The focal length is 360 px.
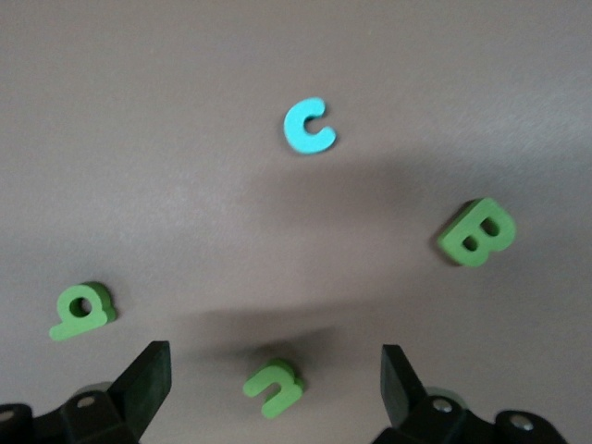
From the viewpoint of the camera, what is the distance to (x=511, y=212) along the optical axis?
0.17 metres

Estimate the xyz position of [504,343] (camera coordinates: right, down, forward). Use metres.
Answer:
(0.104, 0.059, 0.179)

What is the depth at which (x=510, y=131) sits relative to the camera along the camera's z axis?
0.17 metres

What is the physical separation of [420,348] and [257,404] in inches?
3.52

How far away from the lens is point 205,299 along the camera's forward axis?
18.4 cm

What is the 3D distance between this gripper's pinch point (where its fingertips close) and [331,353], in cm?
3.3

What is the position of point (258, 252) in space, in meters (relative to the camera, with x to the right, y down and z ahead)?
(-0.020, 0.014, 0.181)

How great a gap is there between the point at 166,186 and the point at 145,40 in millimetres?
72

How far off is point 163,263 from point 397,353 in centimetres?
12.0

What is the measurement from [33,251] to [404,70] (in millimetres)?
209

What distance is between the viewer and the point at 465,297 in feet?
0.58

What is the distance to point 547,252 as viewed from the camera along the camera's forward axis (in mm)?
175

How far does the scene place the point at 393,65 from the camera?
171 mm

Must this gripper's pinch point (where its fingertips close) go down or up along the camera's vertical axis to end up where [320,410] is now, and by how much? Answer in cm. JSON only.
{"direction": "down", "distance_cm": 3.4}

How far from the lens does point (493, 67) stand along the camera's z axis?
0.554 feet

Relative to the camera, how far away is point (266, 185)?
17.8 cm

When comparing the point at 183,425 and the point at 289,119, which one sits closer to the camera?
the point at 289,119

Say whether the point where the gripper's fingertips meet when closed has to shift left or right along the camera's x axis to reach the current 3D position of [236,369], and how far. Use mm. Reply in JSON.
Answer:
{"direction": "left", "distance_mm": 22}

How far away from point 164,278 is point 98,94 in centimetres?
9.8

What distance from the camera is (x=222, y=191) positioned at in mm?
179

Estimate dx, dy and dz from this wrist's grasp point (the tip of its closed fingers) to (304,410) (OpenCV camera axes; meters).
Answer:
(0.013, 0.034, 0.022)

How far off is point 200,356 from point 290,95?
0.461 ft

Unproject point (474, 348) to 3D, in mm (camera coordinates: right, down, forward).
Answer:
(89, 62, 180)

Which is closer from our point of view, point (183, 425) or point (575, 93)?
point (575, 93)
